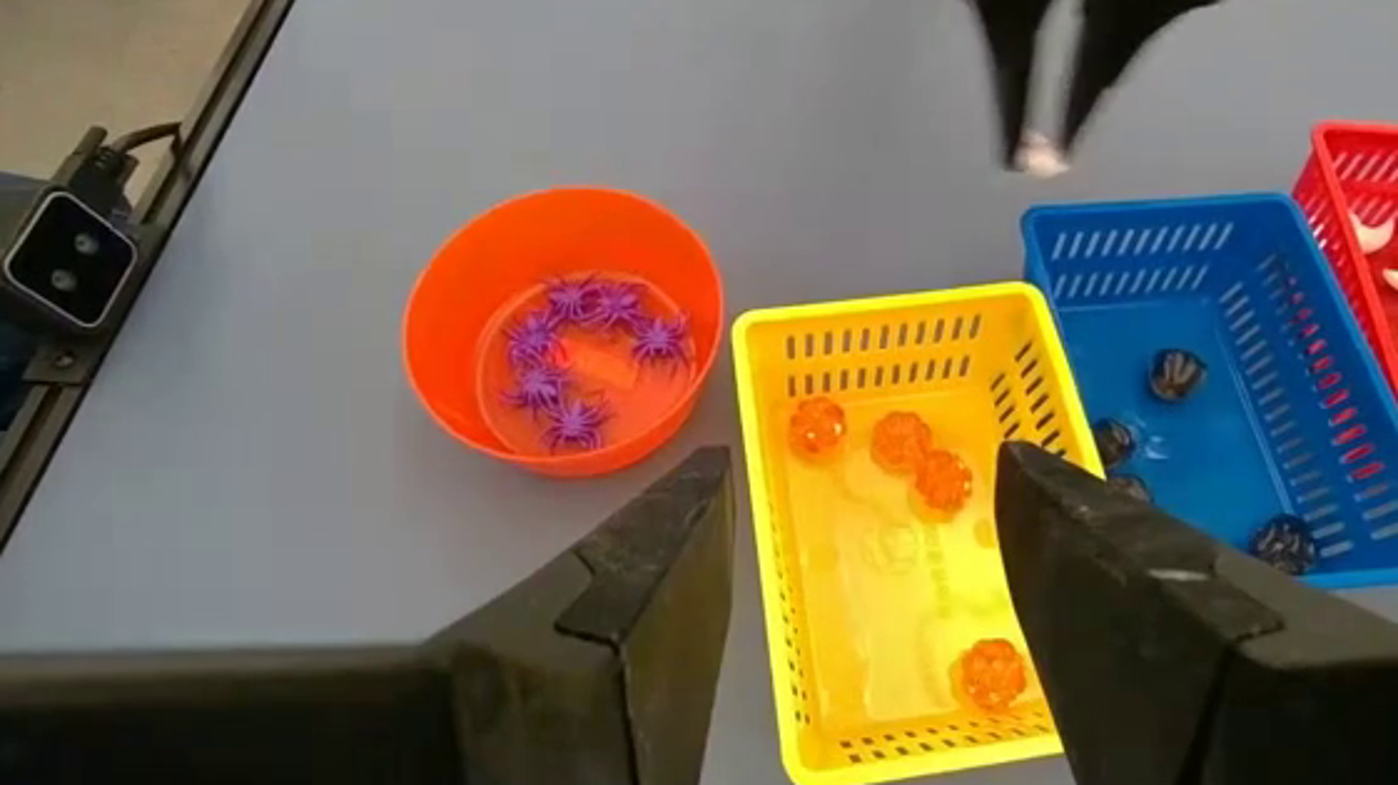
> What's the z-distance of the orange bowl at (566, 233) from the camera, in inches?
13.4 inches
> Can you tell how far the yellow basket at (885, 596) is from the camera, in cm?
29.3 centimeters
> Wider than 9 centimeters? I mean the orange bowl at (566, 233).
yep
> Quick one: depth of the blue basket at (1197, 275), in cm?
34.7 centimeters
